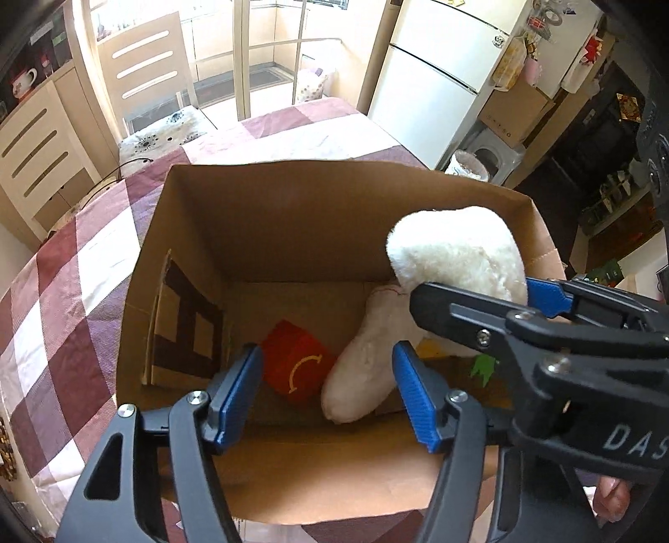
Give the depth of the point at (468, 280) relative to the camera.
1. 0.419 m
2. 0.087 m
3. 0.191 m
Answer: 2
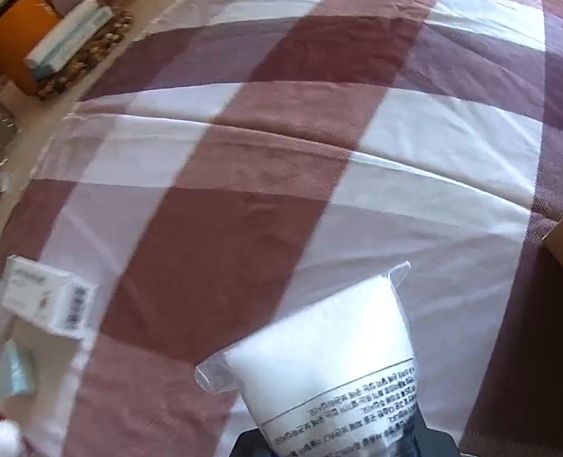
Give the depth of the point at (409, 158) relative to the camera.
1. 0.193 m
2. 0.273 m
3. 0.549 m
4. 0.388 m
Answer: 1
